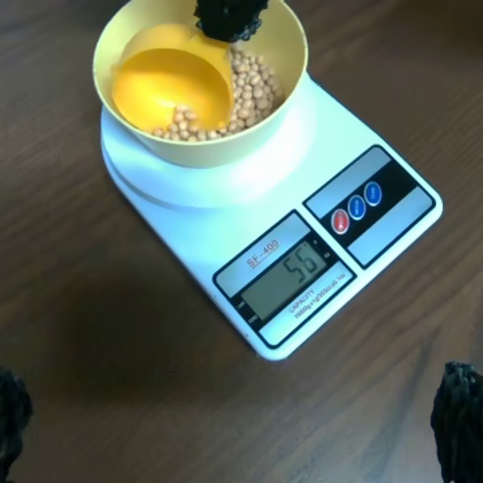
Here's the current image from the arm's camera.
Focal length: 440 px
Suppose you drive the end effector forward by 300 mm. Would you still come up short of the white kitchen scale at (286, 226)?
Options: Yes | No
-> No
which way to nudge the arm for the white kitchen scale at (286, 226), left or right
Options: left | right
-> right
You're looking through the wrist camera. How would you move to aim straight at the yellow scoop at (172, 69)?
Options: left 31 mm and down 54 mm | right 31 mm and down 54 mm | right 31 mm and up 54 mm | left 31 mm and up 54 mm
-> left 31 mm and up 54 mm
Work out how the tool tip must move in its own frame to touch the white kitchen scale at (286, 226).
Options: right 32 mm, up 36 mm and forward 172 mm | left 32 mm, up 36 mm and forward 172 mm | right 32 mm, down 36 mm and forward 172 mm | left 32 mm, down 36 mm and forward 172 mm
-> right 32 mm, down 36 mm and forward 172 mm
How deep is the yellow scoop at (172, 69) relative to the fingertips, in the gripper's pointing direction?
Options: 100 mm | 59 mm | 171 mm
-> 171 mm
